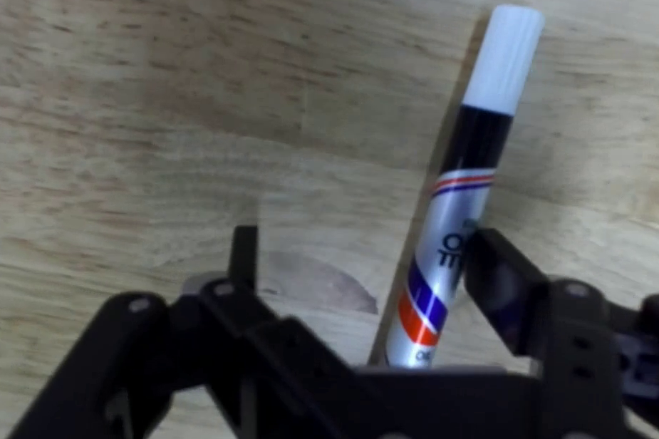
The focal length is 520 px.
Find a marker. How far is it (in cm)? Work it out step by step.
Pixel: (488, 106)
Edges: (437, 179), (487, 195)
Size in the image = √((487 − 437)² + (195 − 179)²) = 52 px
Real size ≈ 1.5 cm
Depth = focal length × real size ÷ size in the image = 520 × 1.5 ÷ 52 = 15.0 cm
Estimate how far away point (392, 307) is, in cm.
17.7
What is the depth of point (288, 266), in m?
0.17
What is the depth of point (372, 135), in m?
0.16
